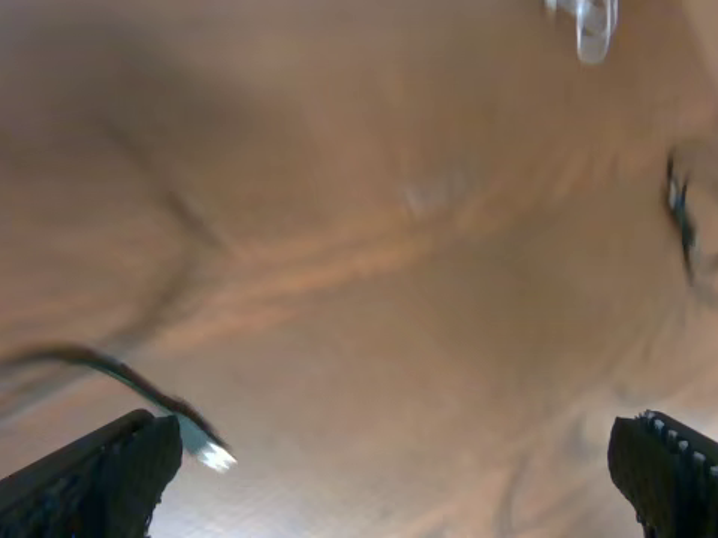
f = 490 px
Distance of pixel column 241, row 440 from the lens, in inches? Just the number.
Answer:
11.7
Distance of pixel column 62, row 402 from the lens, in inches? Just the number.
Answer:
10.4
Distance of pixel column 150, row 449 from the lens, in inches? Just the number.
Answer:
3.4
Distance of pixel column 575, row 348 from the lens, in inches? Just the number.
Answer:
16.5
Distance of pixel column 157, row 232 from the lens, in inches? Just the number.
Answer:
11.8
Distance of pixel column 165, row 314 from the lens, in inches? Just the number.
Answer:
11.5
